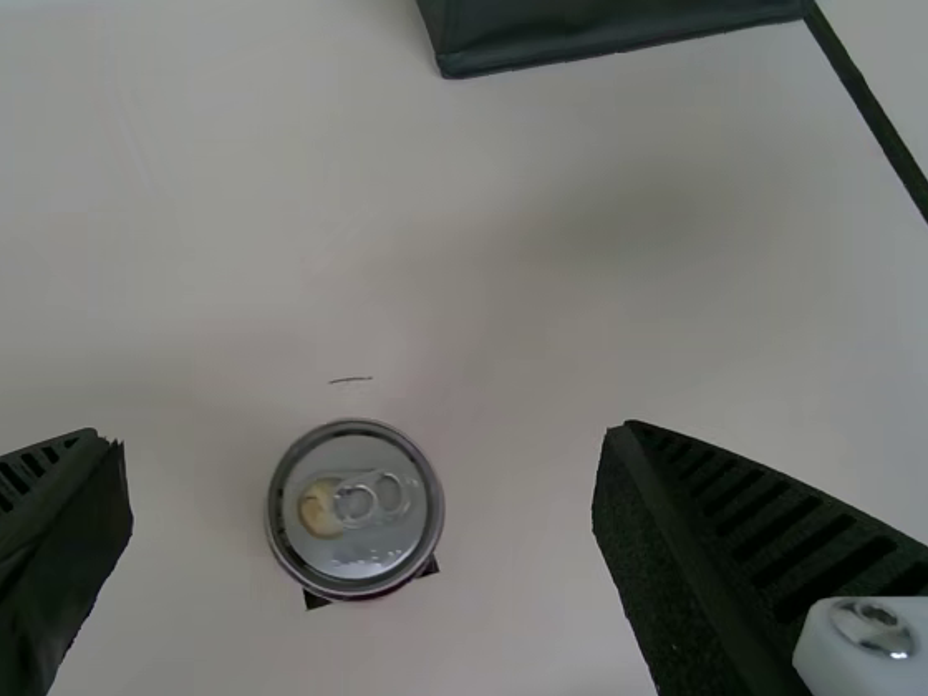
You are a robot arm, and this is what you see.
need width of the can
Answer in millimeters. around 94 mm
